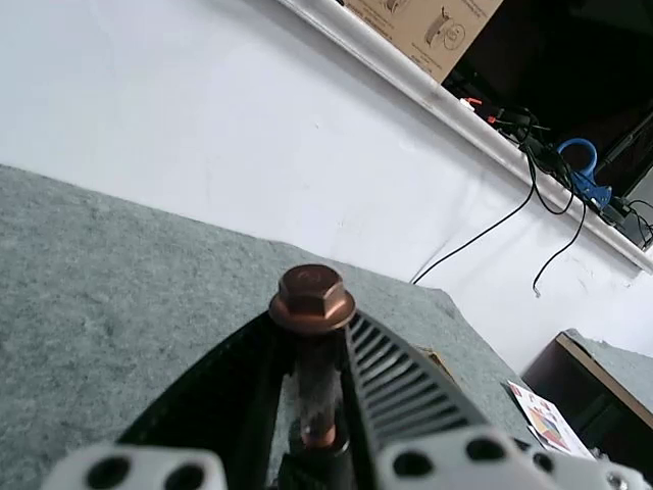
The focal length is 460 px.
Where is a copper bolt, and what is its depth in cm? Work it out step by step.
Position in the image: (311, 303)
Edge pixels: (278, 285), (352, 317)
Size in the image = √((352 − 278)² + (317 − 285)²) = 81 px
True size ≈ 2.3 cm
Depth = focal length × true size ÷ size in the image = 460 × 2.3 ÷ 81 = 13.1 cm
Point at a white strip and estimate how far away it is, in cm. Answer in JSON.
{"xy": [348, 31], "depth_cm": 43.4}
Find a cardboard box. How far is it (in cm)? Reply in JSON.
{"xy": [432, 31], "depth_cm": 53.3}
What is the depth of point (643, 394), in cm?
108.7
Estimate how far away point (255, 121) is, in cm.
47.1
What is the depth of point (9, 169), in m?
0.385
